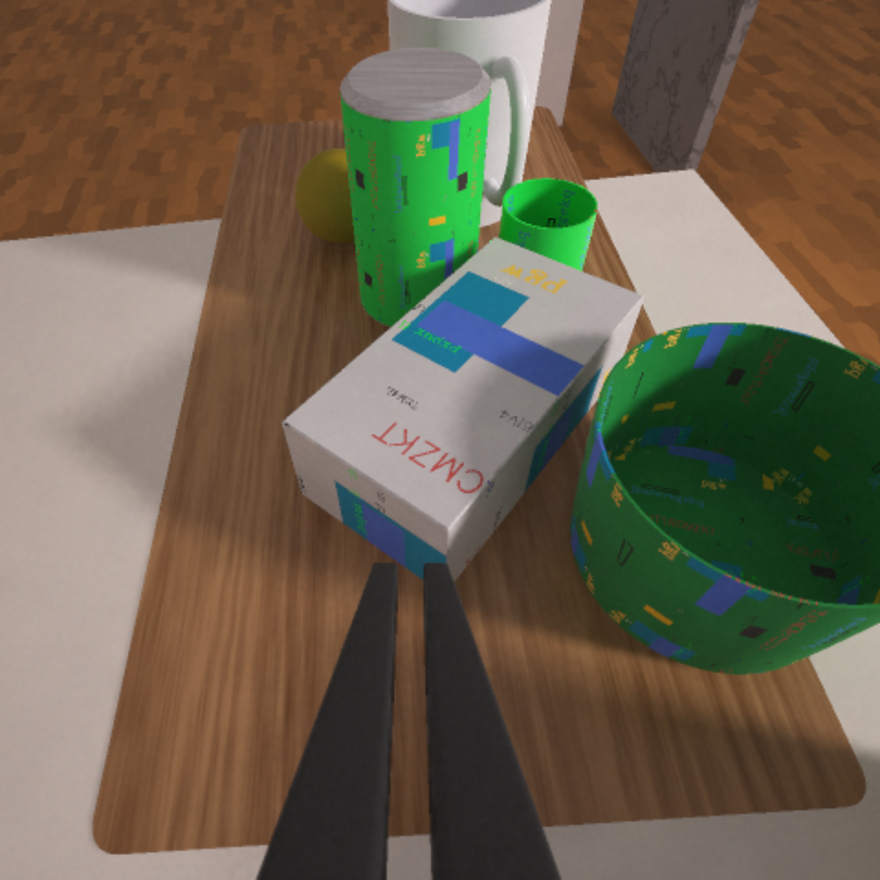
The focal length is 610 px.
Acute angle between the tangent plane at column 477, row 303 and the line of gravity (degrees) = 90
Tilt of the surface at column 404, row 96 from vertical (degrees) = 89
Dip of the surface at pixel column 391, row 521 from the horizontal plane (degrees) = 90
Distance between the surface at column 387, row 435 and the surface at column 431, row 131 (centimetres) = 13
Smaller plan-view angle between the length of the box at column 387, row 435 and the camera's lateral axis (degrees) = 54
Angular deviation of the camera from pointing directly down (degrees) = 38
